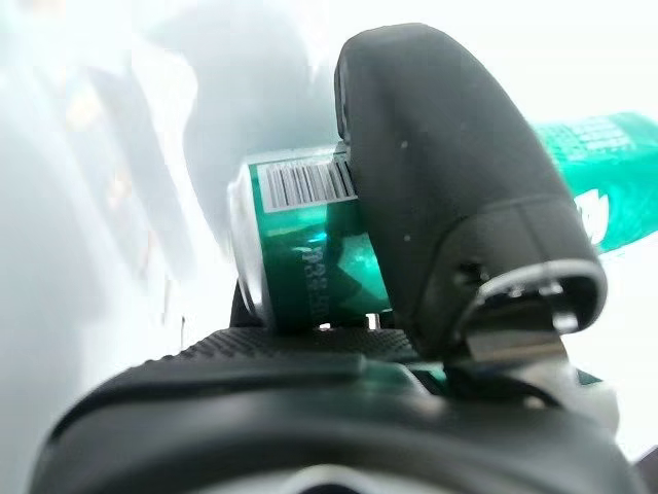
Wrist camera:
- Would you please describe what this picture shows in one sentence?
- A black gripper is around a shiny green can with a barcode on it, against a bright, whitish background.
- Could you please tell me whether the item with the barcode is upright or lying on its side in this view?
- It appears to be lying on its side in this view.
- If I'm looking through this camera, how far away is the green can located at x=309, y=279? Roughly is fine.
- 8 centimeters
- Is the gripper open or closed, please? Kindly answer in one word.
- Closed
